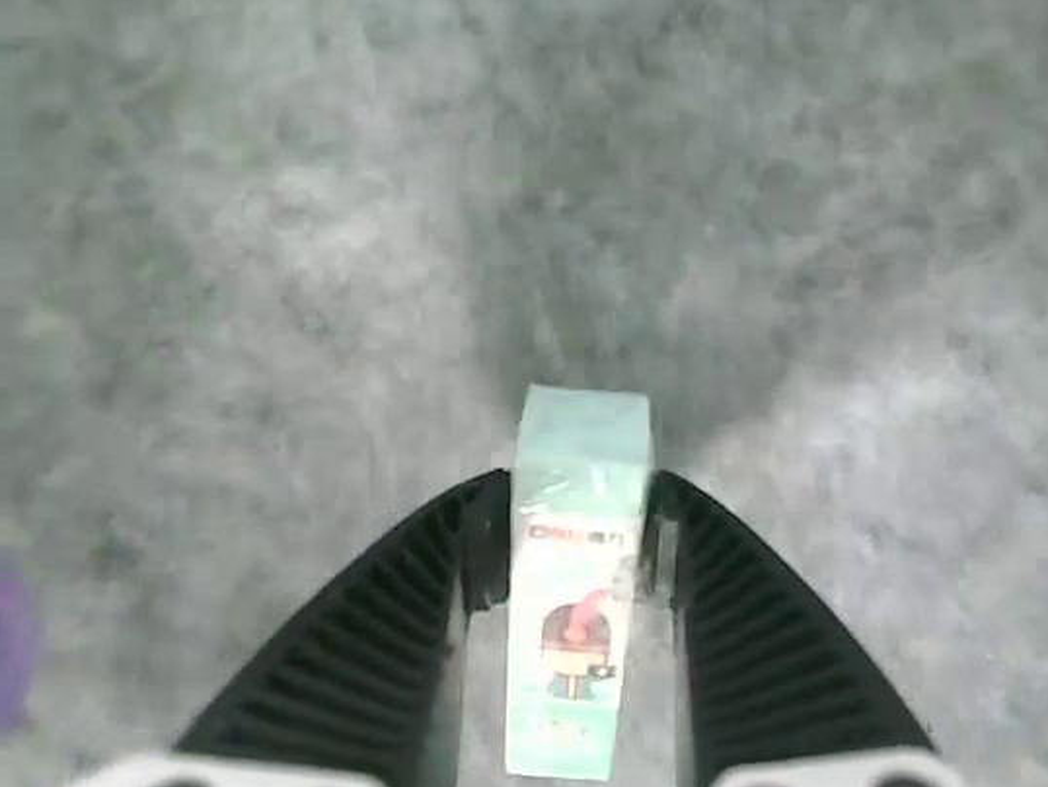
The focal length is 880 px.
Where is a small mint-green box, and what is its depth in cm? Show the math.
Position in the image: (569, 653)
Edge pixels: (511, 577), (631, 591)
Apparent span = sqrt((631 - 511)^2 + (591 - 577)^2) = 121 px
True span: about 1.7 cm
Depth = focal length * true span / apparent span = 880 * 1.7 / 121 = 12.4 cm
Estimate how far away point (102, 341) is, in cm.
12.2
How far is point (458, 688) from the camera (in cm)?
9.7
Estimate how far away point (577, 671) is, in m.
0.13
